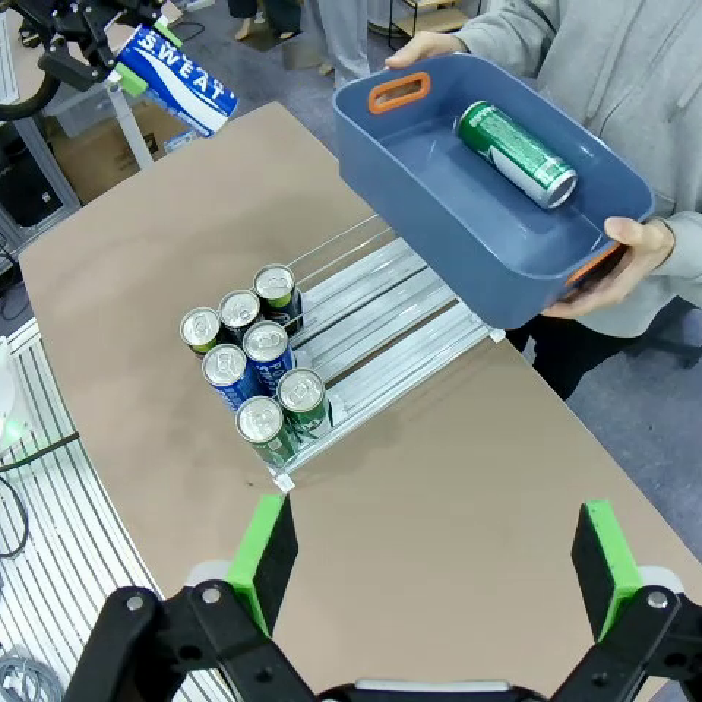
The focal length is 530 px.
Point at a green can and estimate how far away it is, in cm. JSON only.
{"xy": [259, 417], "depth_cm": 54.0}
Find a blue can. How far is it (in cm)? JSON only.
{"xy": [182, 87], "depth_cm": 39.2}
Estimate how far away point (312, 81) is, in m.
2.19
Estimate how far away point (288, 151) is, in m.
0.88
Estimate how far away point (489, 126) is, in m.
0.52
